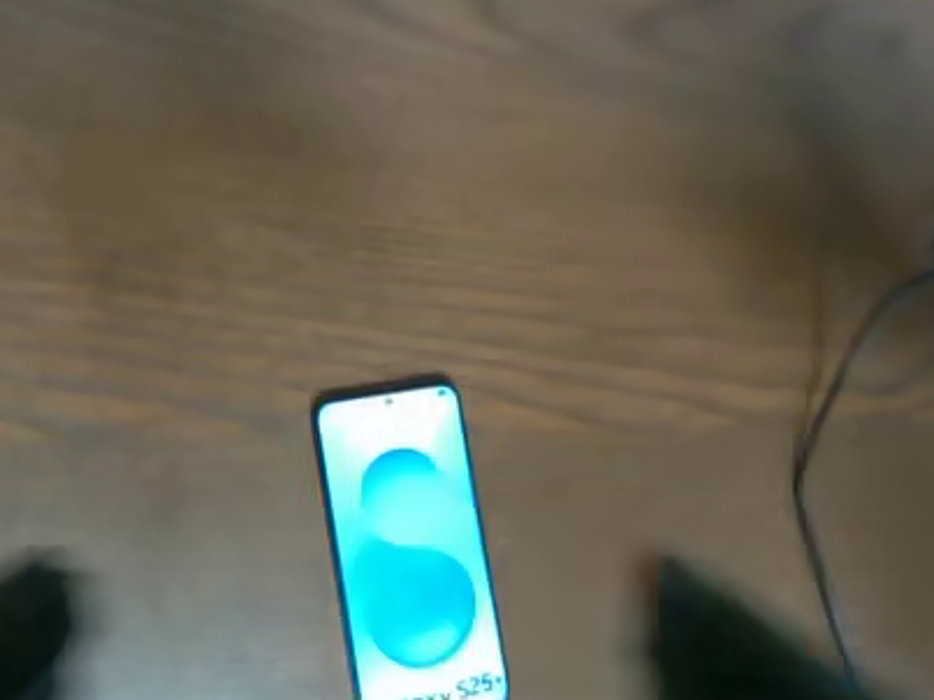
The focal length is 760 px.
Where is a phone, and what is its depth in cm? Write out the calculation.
Position in the image: (420, 620)
Edges: (335, 569), (484, 544)
Span in the image = √((484 − 335)² + (569 − 544)²) = 151 px
True span ≈ 7.4 cm
Distance = focal length × true span / span in the image = 760 × 7.4 / 151 = 37.2 cm
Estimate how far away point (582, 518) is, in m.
0.40
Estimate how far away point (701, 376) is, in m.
0.44
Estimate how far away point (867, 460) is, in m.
0.47
